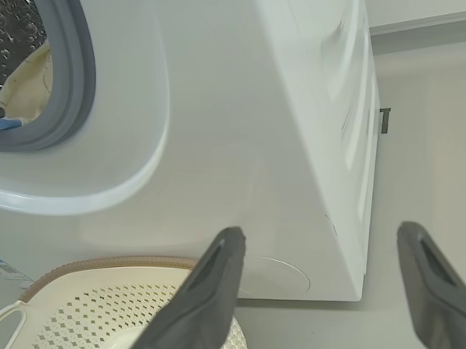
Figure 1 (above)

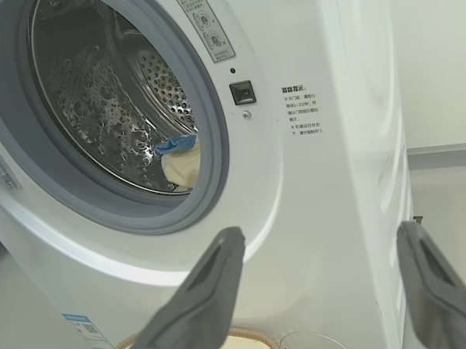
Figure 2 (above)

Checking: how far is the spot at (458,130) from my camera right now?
88.3cm
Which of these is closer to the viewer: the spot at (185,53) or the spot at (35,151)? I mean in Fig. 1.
The spot at (185,53)
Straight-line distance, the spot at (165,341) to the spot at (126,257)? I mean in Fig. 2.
55.4cm
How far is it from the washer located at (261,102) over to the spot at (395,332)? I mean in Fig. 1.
33.6cm
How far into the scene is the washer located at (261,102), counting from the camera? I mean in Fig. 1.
27.0cm
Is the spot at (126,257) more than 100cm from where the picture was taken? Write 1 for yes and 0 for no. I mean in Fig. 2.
0
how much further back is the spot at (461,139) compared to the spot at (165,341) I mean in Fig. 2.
81.4cm
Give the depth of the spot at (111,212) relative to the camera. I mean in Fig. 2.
56.9cm
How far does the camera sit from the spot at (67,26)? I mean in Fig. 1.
29.7cm
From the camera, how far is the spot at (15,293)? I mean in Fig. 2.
118.5cm
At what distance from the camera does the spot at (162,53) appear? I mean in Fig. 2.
37.9cm
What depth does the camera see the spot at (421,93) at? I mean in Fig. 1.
73.1cm
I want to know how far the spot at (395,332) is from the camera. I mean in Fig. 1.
43.0cm
